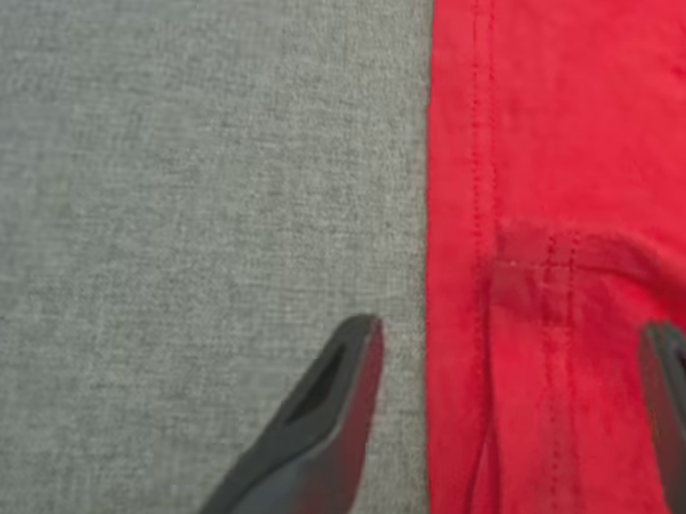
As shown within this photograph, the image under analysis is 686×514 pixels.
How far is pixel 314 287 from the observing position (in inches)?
5.87

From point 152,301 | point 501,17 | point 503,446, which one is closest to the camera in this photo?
point 503,446

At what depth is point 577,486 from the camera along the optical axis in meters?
0.119

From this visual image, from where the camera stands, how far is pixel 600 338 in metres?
0.132

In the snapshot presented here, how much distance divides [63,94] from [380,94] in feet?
0.248

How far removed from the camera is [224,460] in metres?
0.132

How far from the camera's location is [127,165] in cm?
16.4

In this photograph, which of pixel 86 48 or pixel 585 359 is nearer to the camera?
pixel 585 359

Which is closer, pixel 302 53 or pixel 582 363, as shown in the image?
pixel 582 363

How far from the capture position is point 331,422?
0.081 meters

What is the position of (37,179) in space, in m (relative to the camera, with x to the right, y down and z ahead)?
(-0.067, -0.017, 0.162)

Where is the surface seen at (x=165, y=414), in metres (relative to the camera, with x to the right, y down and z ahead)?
(-0.035, 0.032, 0.137)

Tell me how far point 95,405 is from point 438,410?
0.068m

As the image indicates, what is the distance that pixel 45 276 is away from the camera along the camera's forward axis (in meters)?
0.151

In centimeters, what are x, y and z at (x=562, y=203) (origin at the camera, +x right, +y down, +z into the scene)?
(5.4, -1.4, 15.3)

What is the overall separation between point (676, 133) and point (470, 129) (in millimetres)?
59

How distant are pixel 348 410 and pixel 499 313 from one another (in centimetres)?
6.2

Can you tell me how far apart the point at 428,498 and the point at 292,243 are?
6.5 centimetres

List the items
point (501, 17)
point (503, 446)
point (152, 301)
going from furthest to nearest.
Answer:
1. point (501, 17)
2. point (152, 301)
3. point (503, 446)

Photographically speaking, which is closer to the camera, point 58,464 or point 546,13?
point 58,464

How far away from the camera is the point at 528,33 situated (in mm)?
177

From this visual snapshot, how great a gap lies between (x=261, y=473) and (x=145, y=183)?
102mm

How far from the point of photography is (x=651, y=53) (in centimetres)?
17.9
